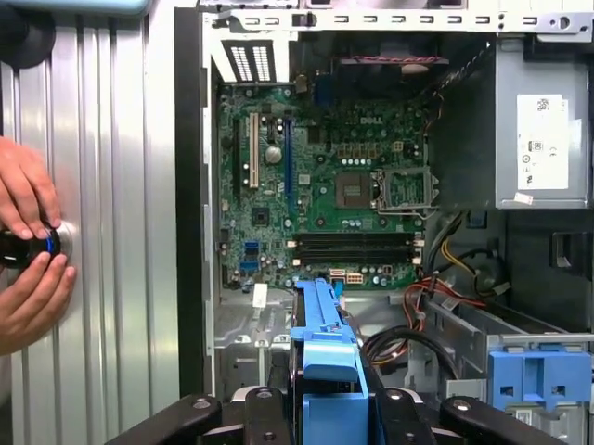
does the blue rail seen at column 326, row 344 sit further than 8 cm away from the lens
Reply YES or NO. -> YES
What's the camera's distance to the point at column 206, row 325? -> 29.0 cm
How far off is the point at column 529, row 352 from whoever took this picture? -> 29.7 cm
